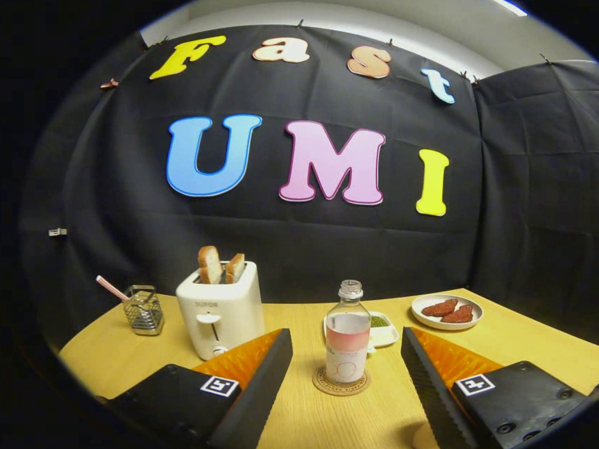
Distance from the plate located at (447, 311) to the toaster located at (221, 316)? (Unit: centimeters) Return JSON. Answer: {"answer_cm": 51.5}
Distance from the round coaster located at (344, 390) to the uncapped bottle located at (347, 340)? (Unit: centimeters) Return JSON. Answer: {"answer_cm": 11.9}
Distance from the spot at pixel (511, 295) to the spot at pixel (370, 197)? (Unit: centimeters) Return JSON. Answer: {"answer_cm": 86.1}
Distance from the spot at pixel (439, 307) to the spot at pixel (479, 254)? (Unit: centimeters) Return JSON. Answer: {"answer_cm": 62.5}
